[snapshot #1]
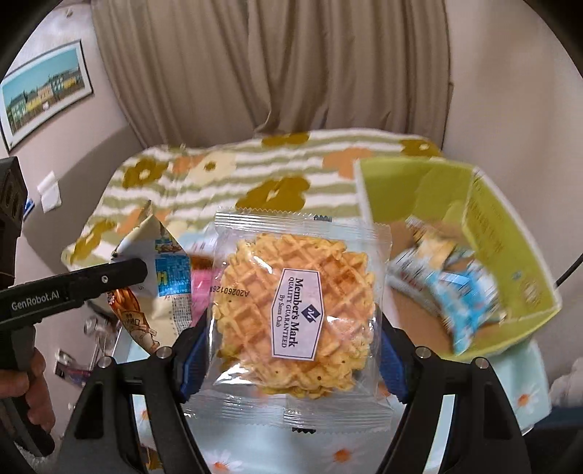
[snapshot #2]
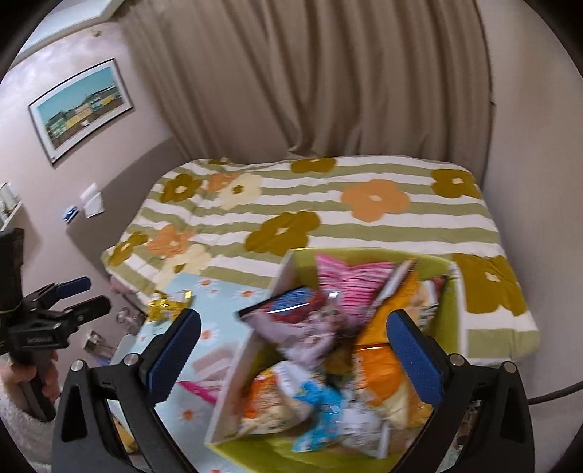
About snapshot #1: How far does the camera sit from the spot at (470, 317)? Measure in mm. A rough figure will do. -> 197mm.
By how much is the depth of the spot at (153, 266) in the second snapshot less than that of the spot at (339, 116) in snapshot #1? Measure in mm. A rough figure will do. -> 304mm.
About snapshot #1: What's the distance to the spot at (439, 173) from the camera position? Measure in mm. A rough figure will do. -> 326mm.
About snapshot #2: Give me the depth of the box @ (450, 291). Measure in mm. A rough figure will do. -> 246mm.
